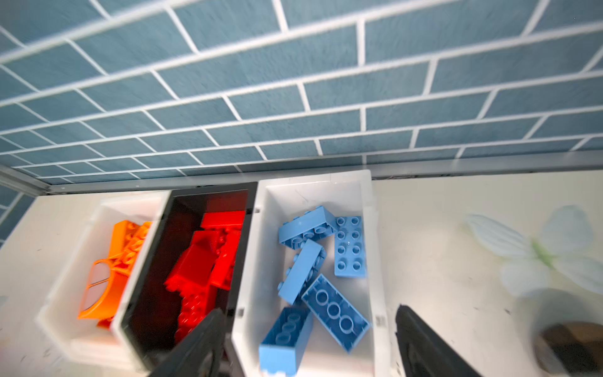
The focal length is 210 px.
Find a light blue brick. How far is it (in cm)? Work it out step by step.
Position in the image: (308, 259)
Edge pixels: (291, 266), (313, 279)
Size in pixels = sqrt((313 - 291)^2 + (279 - 266)^2) = 26 px
True size ≈ 3.0 cm
Distance = focal length * true size / size in pixels = 210 * 3.0 / 26 = 24.2 cm
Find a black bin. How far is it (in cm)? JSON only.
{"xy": [149, 324], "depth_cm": 22.3}
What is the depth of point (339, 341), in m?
0.201
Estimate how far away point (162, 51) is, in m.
0.210
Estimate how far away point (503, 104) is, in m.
0.217
